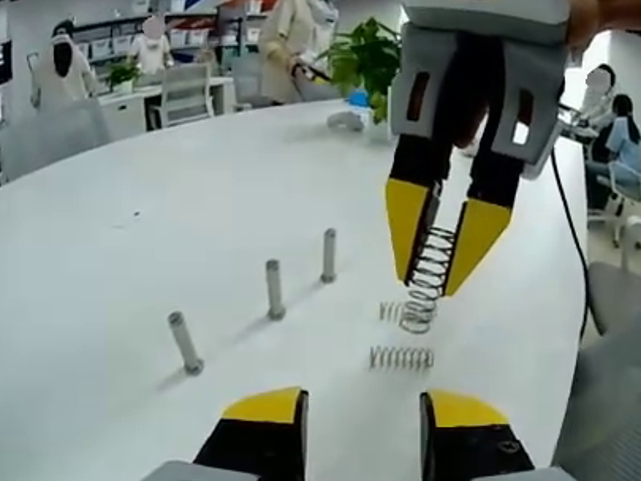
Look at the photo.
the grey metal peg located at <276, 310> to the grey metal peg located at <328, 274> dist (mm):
76
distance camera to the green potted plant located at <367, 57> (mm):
726
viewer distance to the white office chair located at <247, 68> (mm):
2127
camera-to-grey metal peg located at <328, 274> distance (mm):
348
